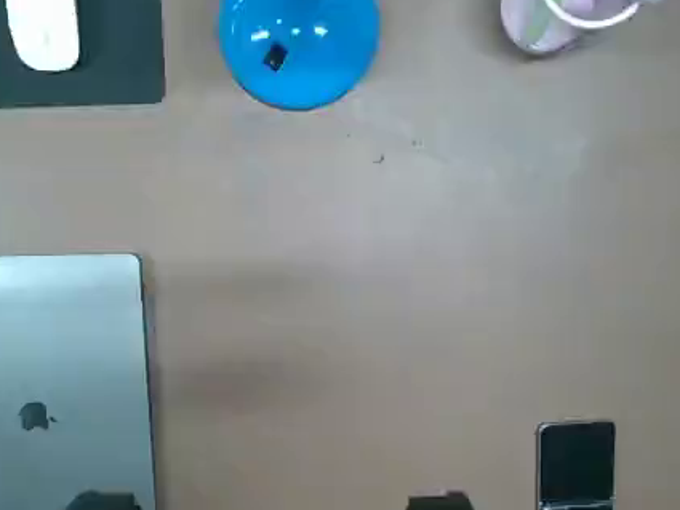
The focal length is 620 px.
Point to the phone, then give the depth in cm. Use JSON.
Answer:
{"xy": [575, 501], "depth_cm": 60.1}

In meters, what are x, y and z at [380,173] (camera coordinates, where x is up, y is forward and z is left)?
(0.073, 0.574, -0.035)

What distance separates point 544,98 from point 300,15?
229 millimetres

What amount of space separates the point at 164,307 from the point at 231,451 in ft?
0.51

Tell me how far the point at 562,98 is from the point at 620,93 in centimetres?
5.2

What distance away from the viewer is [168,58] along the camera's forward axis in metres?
0.56

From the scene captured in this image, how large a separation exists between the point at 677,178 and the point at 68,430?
24.38 inches

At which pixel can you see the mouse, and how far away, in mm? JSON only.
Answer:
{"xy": [42, 0], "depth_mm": 531}

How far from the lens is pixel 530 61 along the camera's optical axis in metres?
0.57

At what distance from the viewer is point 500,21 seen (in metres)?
0.57

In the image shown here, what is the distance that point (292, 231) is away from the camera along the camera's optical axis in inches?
22.56

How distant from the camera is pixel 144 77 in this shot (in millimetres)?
559

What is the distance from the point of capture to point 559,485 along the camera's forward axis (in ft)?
1.97

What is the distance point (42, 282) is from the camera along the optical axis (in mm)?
563

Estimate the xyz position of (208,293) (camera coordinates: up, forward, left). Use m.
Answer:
(-0.036, 0.573, 0.123)

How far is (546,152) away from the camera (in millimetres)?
579

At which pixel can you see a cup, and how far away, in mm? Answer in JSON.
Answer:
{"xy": [538, 24], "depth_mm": 523}
